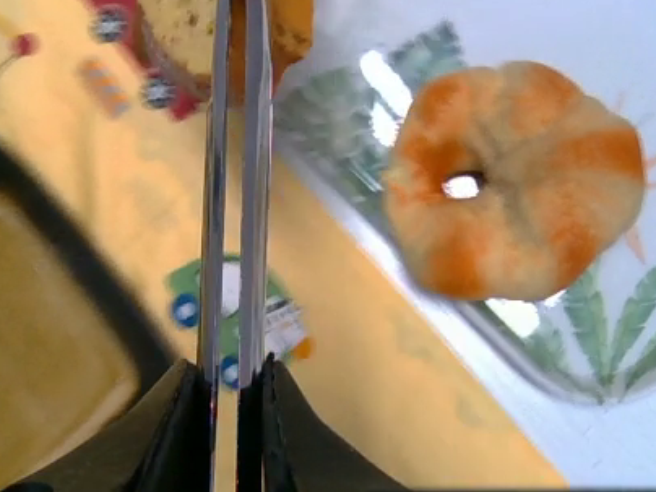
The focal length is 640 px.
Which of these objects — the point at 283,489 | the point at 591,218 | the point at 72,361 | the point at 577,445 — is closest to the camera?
the point at 283,489

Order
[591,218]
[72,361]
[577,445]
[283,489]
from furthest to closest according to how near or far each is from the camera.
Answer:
[72,361] > [577,445] > [591,218] > [283,489]

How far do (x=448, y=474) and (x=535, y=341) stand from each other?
7.9 cm

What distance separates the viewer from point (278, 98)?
0.34m

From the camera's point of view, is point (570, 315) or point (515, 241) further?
point (570, 315)

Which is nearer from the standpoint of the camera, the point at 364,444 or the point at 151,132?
the point at 364,444

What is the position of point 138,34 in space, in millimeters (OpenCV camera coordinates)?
(-106, -118, 357)

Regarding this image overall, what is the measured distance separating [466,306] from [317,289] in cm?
7.6

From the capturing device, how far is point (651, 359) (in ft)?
1.02

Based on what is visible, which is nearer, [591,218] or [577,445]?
[591,218]

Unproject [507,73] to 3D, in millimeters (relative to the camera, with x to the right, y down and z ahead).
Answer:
(77, -74, 294)

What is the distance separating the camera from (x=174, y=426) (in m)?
0.10

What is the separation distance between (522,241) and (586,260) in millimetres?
29

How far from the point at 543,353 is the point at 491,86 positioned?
0.13 metres

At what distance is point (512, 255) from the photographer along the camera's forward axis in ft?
0.92

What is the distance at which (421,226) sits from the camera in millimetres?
297

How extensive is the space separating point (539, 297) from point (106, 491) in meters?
0.25

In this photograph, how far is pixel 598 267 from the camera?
32.0 cm

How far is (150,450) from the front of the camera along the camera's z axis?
8.6 cm

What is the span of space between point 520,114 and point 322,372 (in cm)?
15.5

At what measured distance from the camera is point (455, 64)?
33.3 centimetres

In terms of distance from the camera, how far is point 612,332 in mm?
317

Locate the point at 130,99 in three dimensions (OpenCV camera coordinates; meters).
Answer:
(-0.111, -0.082, 0.355)
